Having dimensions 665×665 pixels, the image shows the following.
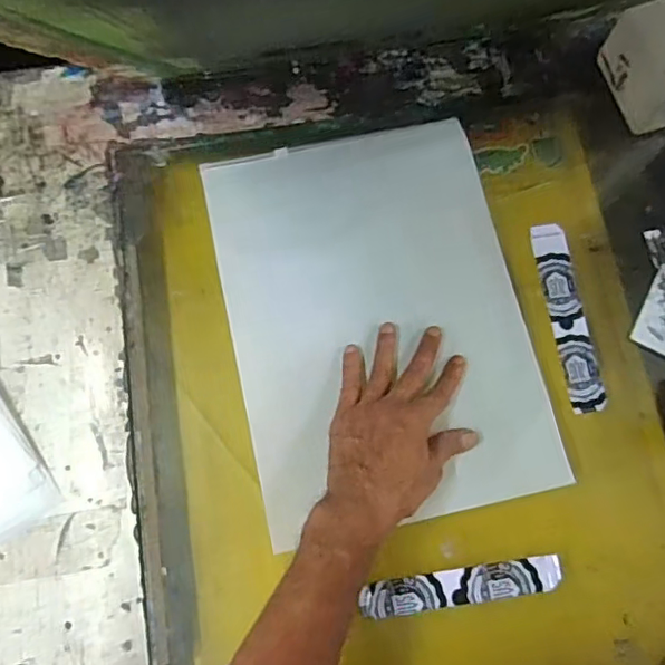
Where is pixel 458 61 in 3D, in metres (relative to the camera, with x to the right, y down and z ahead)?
(0.124, -0.267, 0.625)

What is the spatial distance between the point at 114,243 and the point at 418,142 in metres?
0.294

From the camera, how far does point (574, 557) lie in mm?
553

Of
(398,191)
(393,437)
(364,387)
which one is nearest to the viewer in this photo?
(393,437)

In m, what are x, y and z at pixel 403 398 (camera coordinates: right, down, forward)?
(0.056, 0.053, 0.501)

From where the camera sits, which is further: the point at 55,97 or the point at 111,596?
the point at 55,97

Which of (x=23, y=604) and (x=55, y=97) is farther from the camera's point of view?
(x=55, y=97)

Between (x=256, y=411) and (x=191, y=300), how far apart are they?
13.5 centimetres

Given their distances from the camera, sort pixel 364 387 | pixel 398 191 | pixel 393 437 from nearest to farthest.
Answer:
pixel 393 437
pixel 364 387
pixel 398 191

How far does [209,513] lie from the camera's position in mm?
551

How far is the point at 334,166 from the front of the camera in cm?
57.6

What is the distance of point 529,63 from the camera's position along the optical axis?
24.88 inches

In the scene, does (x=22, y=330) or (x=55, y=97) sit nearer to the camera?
(x=22, y=330)

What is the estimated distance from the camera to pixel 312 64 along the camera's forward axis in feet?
2.001

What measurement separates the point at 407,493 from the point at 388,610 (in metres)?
0.104

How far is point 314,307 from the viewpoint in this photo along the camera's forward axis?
55.4cm

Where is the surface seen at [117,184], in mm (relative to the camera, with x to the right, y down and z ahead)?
(-198, -136, 583)

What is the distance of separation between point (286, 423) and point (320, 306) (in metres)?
0.107

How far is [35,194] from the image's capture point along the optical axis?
22.78 inches

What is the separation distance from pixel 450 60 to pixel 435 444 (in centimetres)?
37.5

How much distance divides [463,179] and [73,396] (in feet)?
1.282

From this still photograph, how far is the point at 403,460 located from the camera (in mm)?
462

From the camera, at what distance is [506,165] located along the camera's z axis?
639 millimetres
